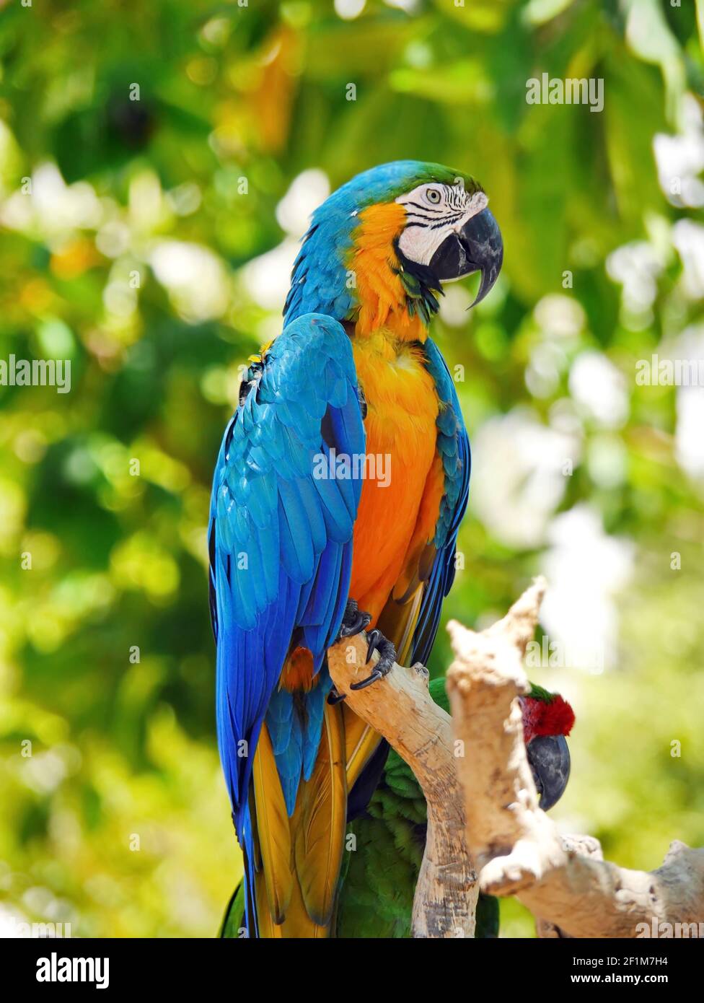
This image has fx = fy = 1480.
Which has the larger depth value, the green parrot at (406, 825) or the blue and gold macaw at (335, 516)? The green parrot.
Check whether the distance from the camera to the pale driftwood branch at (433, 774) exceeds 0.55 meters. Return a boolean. True
